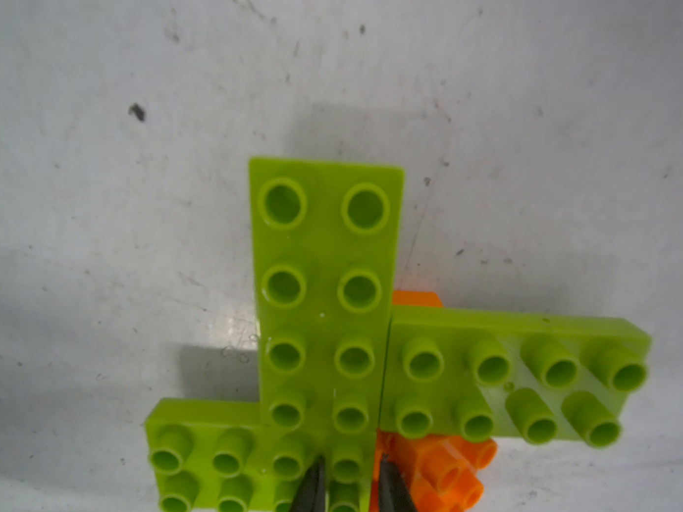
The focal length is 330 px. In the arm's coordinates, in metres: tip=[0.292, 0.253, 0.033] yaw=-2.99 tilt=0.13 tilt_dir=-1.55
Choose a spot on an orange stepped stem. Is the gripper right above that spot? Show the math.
Orange stepped stem: pixel (445, 490)
Where the gripper would land: (358, 482)
Offset right in the picture ≈ 0.025 m
Offset up in the picture ≈ -0.001 m
Picture right, in the arm's axes = (cos(yaw), sin(yaw)) = (cos(-2.99), sin(-2.99)) = (-0.989, -0.151)
Picture up, in the arm's axes = (-sin(yaw), cos(yaw)) = (0.151, -0.989)
Move = offset right × picture right + offset up × picture up = 0.025 × (-0.989, -0.151) + (-0.001) × (0.151, -0.989) = (-0.025, -0.003) m
Target = tip + move = (0.292, 0.253) + (-0.025, -0.003) = (0.267, 0.250) m
Length of the move = √((-0.025)² + (-0.003)²) = 0.025 m
Lined up (within 0.02 m)? 0.025 ≥ 0.02, so no
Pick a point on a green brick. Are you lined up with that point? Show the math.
Green brick: pixel (221, 458)
Where the gripper would land: (358, 482)
Offset right in the picture ≈ -0.038 m
Offset up in the picture ≈ 0.008 m
Picture right, in the arm's axes = (cos(yaw), sin(yaw)) = (cos(-2.99), sin(-2.99)) = (-0.989, -0.151)
Picture up, in the arm's axes = (-sin(yaw), cos(yaw)) = (0.151, -0.989)
Move = offset right × picture right + offset up × picture up = -0.038 × (-0.989, -0.151) + 0.008 × (0.151, -0.989) = (0.039, -0.002) m
Target = tip + move = (0.292, 0.253) + (0.039, -0.002) = (0.331, 0.251) m
Length of the move = √(0.039² + (-0.002)²) = 0.039 m
Lined up (within 0.02 m)? 0.039 ≥ 0.02, so no
